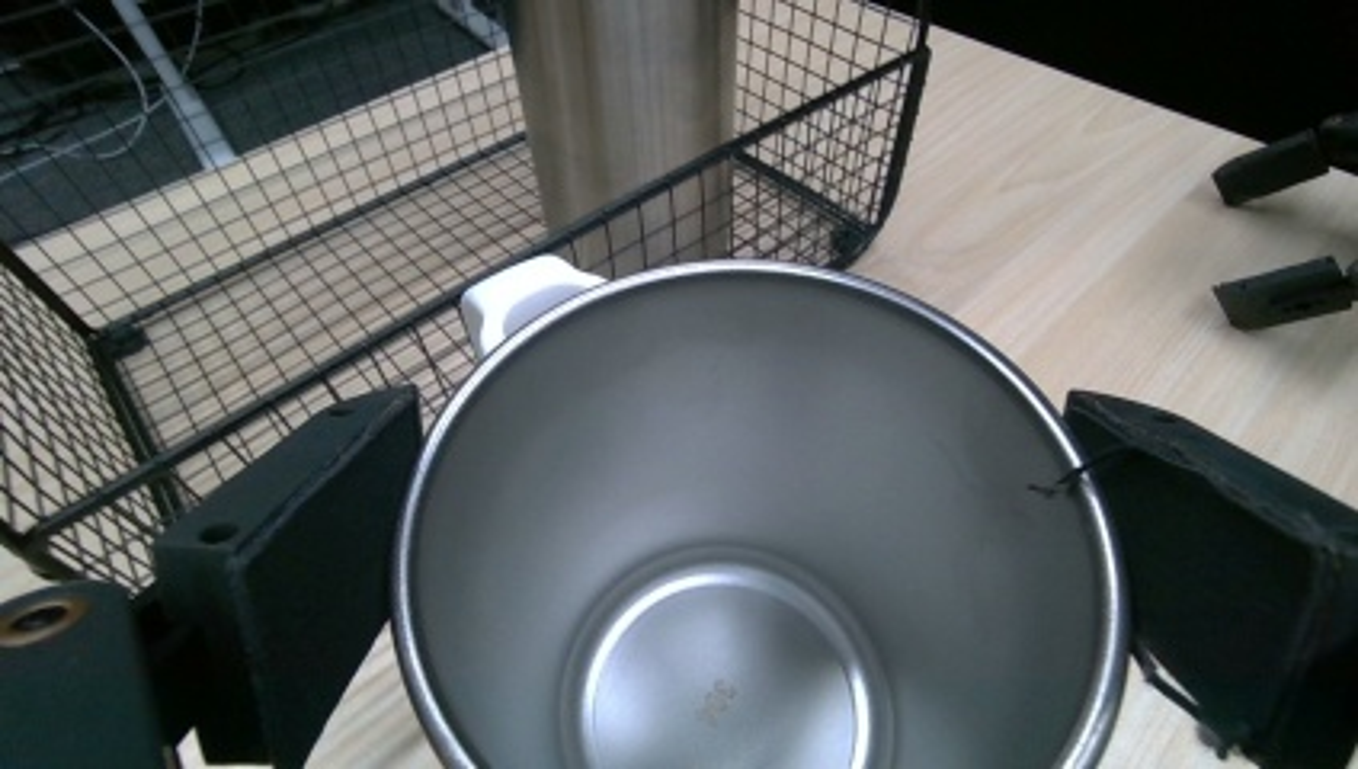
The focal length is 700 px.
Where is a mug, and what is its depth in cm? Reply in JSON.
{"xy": [754, 530], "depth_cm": 12.1}
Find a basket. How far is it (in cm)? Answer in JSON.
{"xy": [241, 270], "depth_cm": 35.1}
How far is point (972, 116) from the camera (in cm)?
42.3
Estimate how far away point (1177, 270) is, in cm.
33.1
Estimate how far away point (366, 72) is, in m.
1.773
